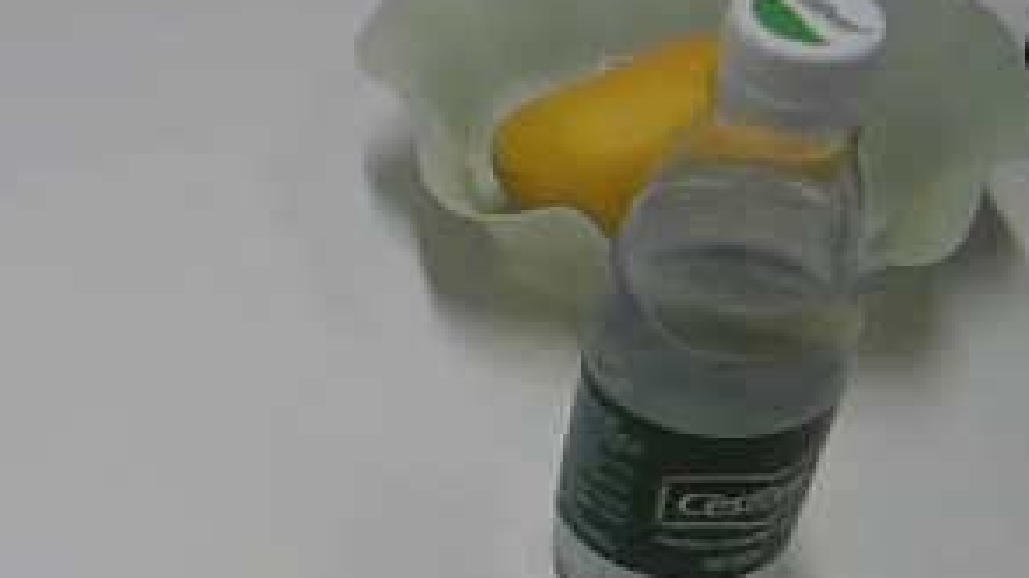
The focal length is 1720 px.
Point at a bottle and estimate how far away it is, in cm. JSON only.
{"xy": [722, 338], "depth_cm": 37.6}
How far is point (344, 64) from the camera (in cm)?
63.2
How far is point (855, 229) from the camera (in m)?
0.38
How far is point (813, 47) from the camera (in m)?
0.33
